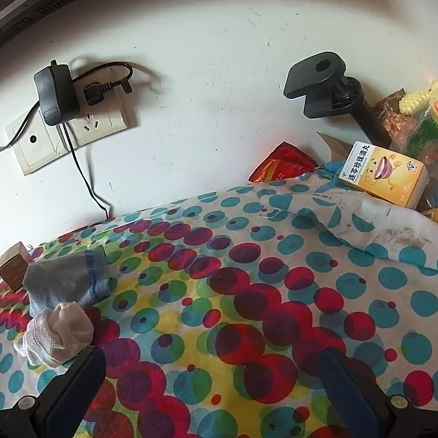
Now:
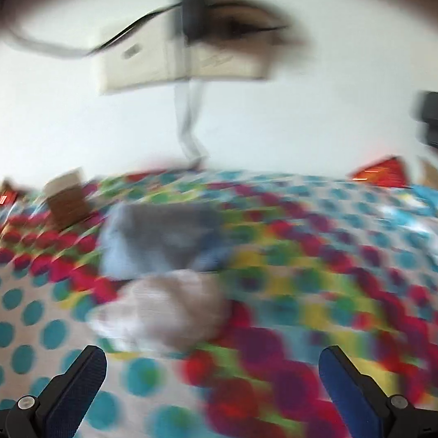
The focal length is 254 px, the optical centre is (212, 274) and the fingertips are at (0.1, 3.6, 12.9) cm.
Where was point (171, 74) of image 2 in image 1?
[62, 150]
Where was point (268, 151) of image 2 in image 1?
[161, 185]
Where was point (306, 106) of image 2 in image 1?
[177, 133]
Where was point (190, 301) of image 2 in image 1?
[57, 323]
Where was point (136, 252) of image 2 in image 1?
[39, 297]
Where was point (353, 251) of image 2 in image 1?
[225, 254]
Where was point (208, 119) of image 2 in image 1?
[102, 176]
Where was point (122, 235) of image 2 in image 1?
[30, 286]
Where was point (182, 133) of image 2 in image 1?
[90, 192]
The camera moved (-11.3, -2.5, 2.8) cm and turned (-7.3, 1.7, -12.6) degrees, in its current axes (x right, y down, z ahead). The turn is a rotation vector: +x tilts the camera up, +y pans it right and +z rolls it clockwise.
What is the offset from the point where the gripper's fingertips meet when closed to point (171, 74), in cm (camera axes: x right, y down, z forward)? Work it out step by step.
In image 1: (62, 150)
Lens distortion: too large to triangulate
Estimated depth: about 20.2 cm
Right of the camera: about -4.3 cm
Down from the camera: about -21.0 cm
From the fingertips = (right, down, depth) - fingertips = (-4.3, -21.0, 20.2) - (0.1, 3.6, 12.9) = (-4.4, -24.6, 7.3) cm
Is that point where the fingertips would close? no
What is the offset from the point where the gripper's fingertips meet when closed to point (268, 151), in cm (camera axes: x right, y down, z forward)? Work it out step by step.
In image 1: (161, 185)
Lens distortion: too large to triangulate
Estimated depth: about 27.6 cm
Right of the camera: about 6.8 cm
Down from the camera: about -15.0 cm
From the fingertips = (right, down, depth) - fingertips = (6.8, -15.0, 27.6) - (0.1, 3.6, 12.9) = (6.7, -18.6, 14.7) cm
Is that point where the fingertips would close? no
